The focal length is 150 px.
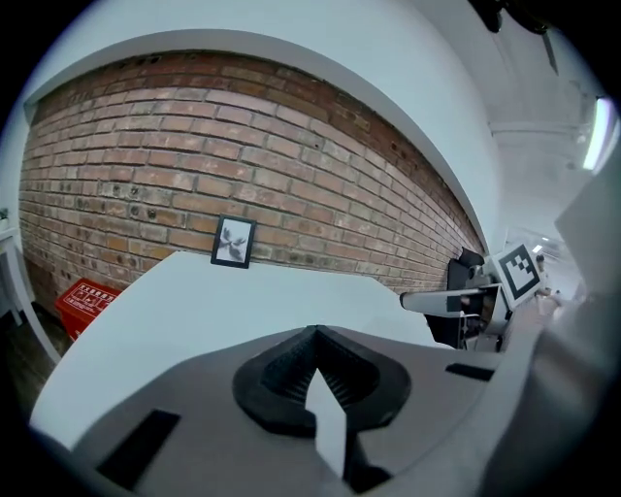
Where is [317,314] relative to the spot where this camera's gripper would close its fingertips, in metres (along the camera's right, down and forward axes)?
(0.005, 0.094, 0.201)

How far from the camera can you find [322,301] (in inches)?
14.68

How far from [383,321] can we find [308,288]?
9.01 inches

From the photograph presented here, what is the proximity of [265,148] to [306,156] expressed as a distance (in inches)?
5.26

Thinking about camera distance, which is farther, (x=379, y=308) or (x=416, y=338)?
(x=379, y=308)

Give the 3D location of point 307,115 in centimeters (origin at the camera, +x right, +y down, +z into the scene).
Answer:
(-1.6, -45.5, 39.0)

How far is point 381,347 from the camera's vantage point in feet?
0.224

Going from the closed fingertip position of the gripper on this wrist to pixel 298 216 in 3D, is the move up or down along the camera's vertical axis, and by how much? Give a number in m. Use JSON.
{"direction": "up", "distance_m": 0.163}

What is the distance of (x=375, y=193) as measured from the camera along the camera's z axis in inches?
22.34

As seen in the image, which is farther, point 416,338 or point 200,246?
point 200,246

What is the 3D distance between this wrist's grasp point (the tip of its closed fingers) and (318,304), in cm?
26.0

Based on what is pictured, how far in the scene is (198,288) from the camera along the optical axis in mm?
257

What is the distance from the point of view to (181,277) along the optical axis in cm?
26.7

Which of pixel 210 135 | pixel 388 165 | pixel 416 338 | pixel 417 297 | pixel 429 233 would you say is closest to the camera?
pixel 417 297

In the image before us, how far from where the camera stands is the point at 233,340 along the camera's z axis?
18.5cm

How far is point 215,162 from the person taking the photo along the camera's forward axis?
0.350 metres

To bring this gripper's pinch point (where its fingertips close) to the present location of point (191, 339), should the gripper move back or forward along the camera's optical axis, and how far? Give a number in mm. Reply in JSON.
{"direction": "forward", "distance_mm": 43}

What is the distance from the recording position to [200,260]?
36.5 cm

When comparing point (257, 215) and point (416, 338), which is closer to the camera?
point (416, 338)

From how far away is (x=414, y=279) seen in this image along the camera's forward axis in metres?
0.864

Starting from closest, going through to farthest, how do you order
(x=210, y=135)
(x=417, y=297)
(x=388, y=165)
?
(x=417, y=297)
(x=210, y=135)
(x=388, y=165)

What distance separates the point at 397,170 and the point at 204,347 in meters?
0.852

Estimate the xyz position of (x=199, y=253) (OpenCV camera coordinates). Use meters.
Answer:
(-0.360, 0.014, 0.400)

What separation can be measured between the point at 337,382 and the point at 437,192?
110.2 centimetres

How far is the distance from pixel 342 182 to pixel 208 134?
1.545 ft

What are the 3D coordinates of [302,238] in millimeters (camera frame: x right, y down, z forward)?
(-34, -39, 512)

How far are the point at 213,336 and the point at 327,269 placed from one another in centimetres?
46.3
